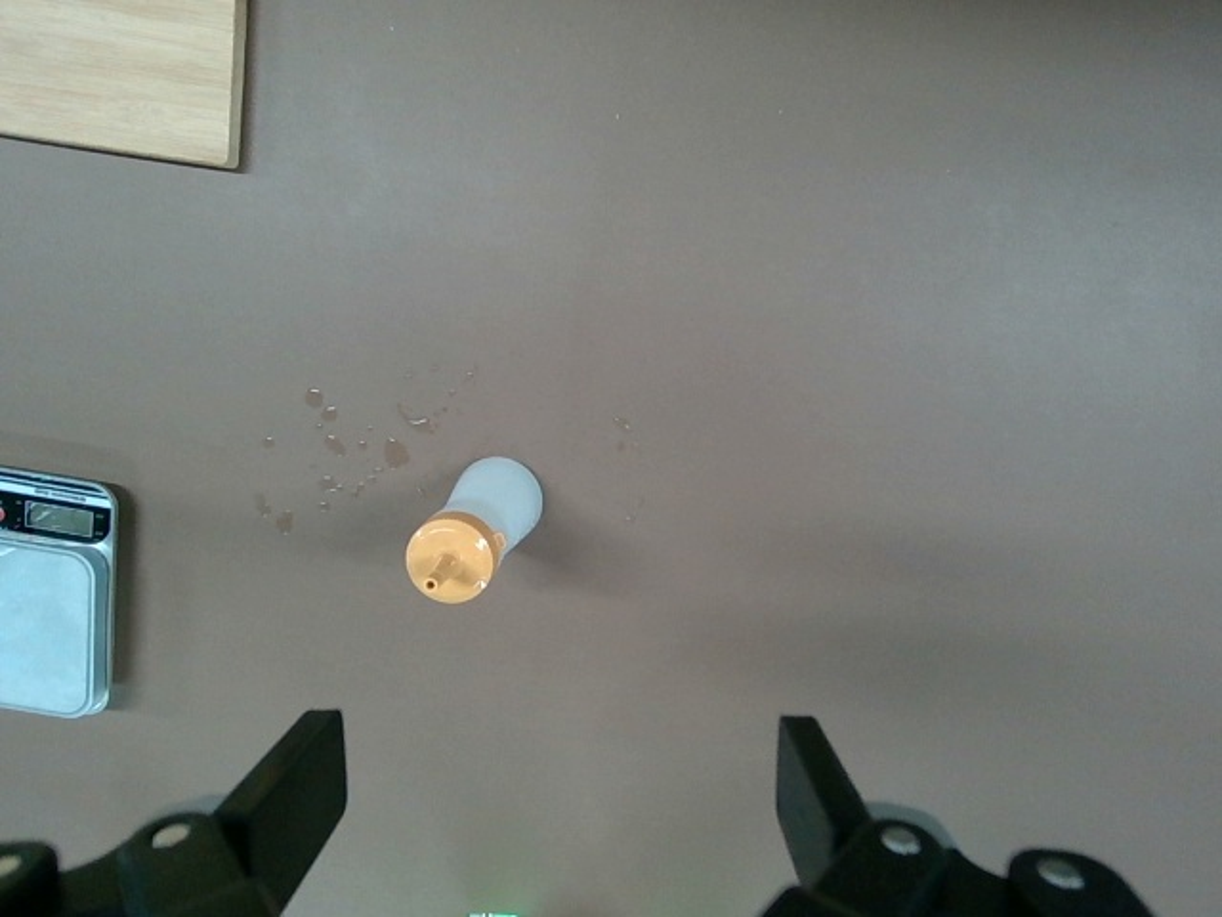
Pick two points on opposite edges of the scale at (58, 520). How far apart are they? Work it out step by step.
Real span ~ 19.9 cm
Edges: (59, 476), (59, 715)
Apparent span = 715 - 476 = 239 px
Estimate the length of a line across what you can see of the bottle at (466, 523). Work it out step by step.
Real span ~ 4.8 cm
Edges: (445, 507), (505, 554)
Apparent span = sqrt((505 - 445)**2 + (554 - 507)**2) = 76 px
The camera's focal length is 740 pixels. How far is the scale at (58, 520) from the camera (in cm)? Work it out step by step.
Depth = focal length * real span / apparent span = 740 * 19.9 / 239 = 61.6 cm
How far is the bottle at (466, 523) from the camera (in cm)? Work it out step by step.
Depth = focal length * real span / apparent span = 740 * 4.8 / 76 = 46.7 cm
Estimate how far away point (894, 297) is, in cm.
55.9
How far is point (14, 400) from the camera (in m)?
0.595
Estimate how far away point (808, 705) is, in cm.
62.1
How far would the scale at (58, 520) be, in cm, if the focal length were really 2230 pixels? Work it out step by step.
Depth = focal length * real span / apparent span = 2230 * 19.9 / 239 = 185.7 cm
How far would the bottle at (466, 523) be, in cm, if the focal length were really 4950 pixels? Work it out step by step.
Depth = focal length * real span / apparent span = 4950 * 4.8 / 76 = 312.6 cm
